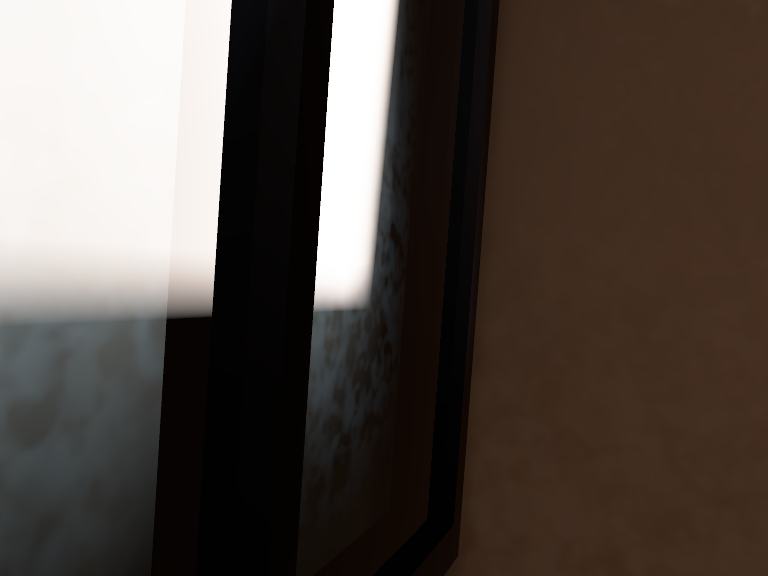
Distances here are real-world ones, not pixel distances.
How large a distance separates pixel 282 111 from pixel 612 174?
695mm

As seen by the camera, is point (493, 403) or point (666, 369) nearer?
point (666, 369)

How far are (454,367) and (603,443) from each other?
0.269 m

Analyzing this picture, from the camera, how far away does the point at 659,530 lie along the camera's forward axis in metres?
0.986

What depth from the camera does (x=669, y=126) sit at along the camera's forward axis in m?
0.979

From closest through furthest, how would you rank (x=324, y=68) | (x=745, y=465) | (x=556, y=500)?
(x=324, y=68) < (x=745, y=465) < (x=556, y=500)

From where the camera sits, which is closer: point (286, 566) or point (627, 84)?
point (286, 566)

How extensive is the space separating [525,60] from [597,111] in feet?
0.467

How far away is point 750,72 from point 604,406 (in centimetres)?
52.2

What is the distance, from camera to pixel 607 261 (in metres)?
1.012

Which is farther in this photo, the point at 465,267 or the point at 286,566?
the point at 465,267

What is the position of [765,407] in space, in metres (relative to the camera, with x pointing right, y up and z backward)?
(0.534, -0.167, -0.934)

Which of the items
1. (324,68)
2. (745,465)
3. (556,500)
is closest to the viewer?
(324,68)

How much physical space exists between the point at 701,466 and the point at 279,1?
86.3cm

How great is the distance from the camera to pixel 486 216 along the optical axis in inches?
42.60

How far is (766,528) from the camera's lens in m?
0.934

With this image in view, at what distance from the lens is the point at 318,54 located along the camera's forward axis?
469 mm

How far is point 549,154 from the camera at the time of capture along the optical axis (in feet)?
3.426

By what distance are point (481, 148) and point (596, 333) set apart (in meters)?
0.334

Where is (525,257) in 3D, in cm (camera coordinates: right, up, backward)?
(22.4, 4.8, -105.9)

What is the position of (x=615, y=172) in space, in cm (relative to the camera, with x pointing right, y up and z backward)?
(34.9, 17.4, -100.8)

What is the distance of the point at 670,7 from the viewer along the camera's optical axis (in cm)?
97.9

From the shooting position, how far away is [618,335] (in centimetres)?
100.7
